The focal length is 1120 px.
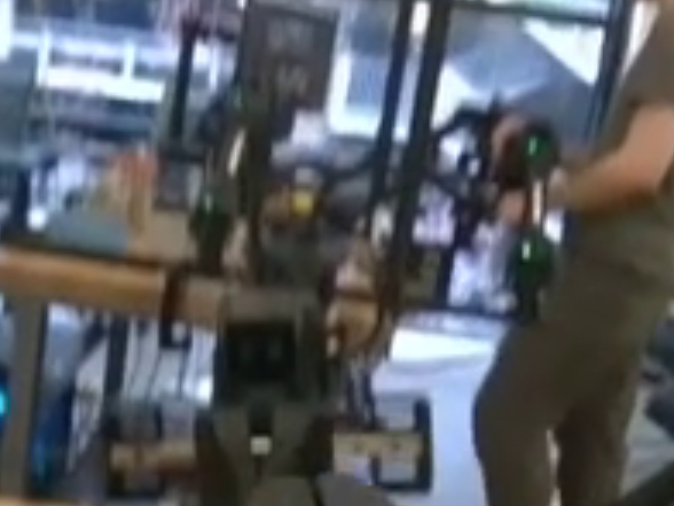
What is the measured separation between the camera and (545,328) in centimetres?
216.1

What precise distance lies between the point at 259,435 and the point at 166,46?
403.7cm

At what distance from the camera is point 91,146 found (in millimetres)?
4504

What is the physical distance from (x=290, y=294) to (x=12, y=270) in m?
1.493

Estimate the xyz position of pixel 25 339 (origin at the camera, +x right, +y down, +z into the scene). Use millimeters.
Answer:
(-590, 163, 2054)

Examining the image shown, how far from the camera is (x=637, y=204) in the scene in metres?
2.100

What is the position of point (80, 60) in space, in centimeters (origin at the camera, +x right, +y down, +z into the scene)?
(-104.5, -77.6, 447.9)

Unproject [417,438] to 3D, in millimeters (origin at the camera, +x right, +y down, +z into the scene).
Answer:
(43, 103, 618)

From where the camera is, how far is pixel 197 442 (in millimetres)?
603

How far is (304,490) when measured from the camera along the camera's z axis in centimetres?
9.9

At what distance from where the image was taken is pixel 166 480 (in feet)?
2.022

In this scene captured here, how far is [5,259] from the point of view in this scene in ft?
6.671

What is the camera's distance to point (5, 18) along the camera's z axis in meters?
4.470

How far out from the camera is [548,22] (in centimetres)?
452.0
